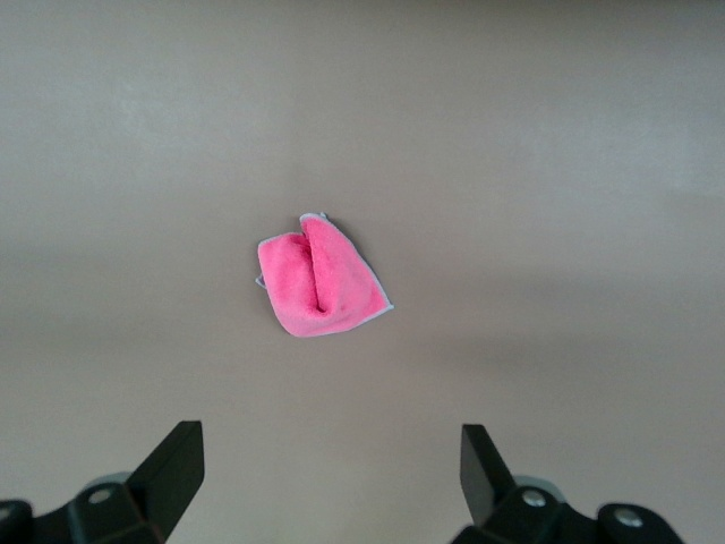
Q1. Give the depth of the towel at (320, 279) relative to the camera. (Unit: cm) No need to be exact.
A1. approximately 49 cm

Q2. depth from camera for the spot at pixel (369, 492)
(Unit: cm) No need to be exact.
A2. approximately 62 cm

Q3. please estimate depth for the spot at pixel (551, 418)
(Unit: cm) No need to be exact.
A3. approximately 60 cm

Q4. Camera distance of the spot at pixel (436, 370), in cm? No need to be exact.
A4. approximately 59 cm

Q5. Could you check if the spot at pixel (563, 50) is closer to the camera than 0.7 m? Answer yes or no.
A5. yes

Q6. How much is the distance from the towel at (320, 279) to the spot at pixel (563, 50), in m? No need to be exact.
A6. approximately 0.39 m

